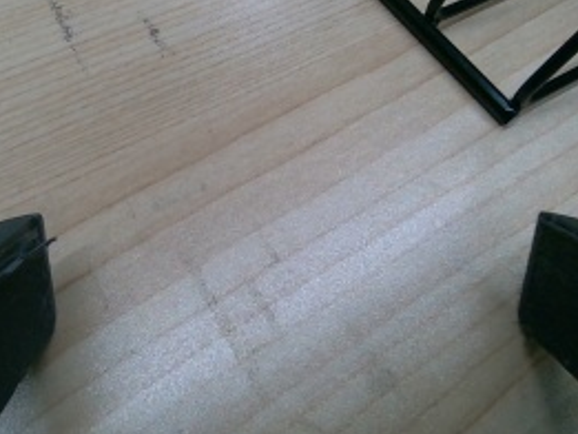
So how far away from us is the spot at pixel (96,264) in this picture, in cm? Its depth is about 10.0 centimeters.
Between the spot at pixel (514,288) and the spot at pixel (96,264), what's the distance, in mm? ~88 millimeters
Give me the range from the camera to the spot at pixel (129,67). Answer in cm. That's 12.2 centimeters.
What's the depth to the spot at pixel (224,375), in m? I'd say 0.093 meters.
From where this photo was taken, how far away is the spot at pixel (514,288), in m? That's 0.106 meters.
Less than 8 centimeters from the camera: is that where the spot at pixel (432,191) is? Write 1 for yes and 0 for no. 0
